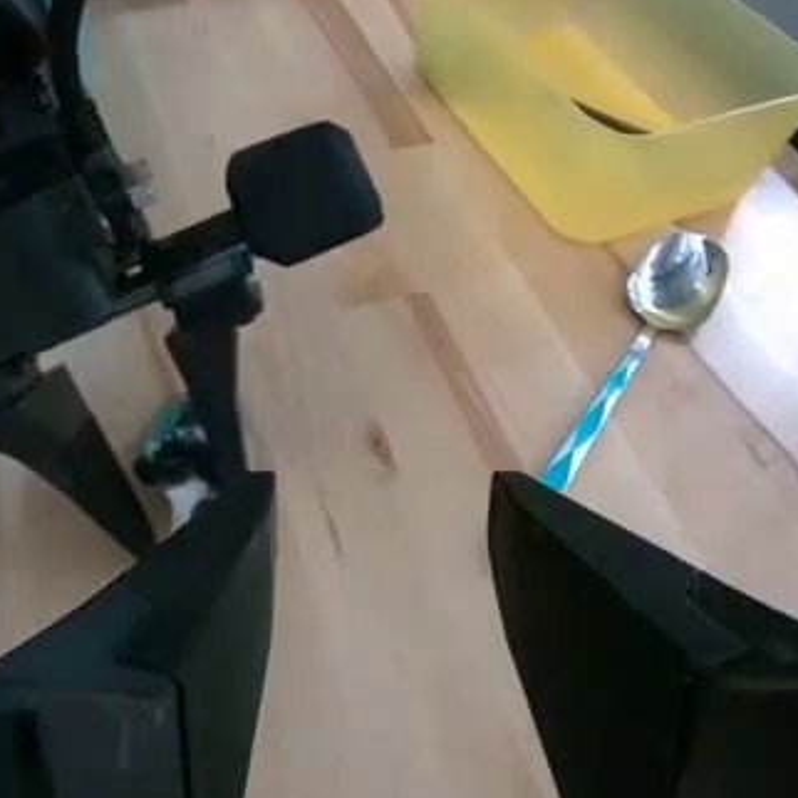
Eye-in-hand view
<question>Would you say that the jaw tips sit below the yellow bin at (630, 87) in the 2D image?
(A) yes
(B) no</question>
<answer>A</answer>
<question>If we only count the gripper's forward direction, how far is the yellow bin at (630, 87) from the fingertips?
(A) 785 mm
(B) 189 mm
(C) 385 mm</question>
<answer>C</answer>
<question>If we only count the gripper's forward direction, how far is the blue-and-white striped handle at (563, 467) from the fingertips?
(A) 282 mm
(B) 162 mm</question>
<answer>B</answer>
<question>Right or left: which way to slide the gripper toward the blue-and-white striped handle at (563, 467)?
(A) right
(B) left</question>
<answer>A</answer>
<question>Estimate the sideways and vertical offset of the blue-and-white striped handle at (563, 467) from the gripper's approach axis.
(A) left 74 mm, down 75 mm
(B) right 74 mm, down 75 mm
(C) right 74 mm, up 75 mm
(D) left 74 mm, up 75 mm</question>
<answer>B</answer>
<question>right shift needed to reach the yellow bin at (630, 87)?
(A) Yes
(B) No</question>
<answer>A</answer>
